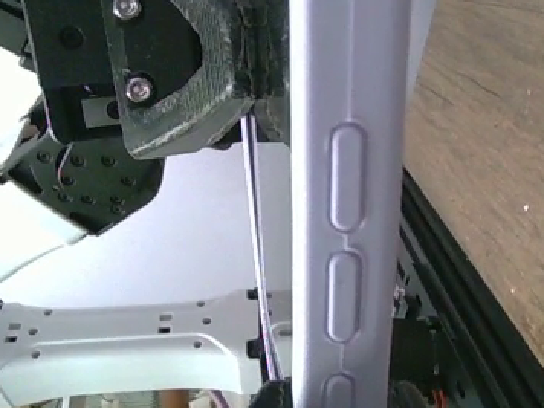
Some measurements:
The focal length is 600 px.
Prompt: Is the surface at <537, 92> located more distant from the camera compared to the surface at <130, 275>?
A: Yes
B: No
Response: B

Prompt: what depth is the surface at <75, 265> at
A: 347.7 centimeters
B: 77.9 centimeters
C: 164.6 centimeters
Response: B

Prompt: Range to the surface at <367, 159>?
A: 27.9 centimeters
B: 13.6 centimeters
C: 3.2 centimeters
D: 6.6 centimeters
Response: D

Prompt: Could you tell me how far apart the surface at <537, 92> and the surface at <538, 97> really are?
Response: 0.3 centimeters

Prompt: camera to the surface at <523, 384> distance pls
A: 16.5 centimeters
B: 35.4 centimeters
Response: B

